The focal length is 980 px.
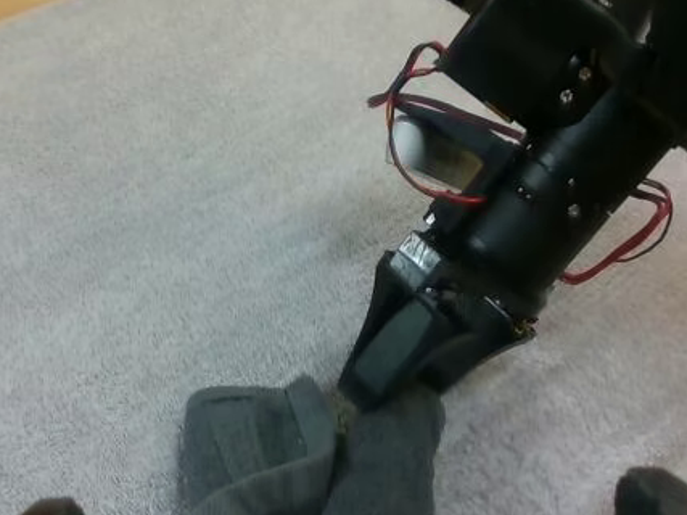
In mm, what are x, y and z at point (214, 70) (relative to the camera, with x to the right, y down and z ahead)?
(-87, -126, 666)

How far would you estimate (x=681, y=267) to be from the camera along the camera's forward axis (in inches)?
24.02

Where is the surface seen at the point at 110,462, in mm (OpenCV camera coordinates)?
(-109, 96, 449)

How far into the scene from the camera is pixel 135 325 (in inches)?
19.97

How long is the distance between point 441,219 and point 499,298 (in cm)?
4.5

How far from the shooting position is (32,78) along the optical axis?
0.628 m

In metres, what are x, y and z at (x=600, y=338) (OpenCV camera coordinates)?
(0.145, 0.046, 0.558)

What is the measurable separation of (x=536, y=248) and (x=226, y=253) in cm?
19.4

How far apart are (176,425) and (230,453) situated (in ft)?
0.121

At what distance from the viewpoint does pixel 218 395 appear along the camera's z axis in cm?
47.9

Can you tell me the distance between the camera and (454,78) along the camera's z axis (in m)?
0.438

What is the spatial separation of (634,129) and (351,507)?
19.8 cm

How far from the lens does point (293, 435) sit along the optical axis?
461mm

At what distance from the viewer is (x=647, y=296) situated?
1.929ft

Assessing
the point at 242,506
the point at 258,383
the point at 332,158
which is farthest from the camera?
the point at 332,158

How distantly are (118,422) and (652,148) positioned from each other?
10.73 inches

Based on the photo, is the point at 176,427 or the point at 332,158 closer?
the point at 176,427

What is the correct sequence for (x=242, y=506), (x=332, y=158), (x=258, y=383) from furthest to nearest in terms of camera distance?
(x=332, y=158) > (x=258, y=383) > (x=242, y=506)

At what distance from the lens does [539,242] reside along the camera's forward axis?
0.432 m

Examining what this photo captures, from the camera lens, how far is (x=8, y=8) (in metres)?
0.673

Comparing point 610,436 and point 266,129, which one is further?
point 266,129

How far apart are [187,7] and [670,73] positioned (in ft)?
1.349
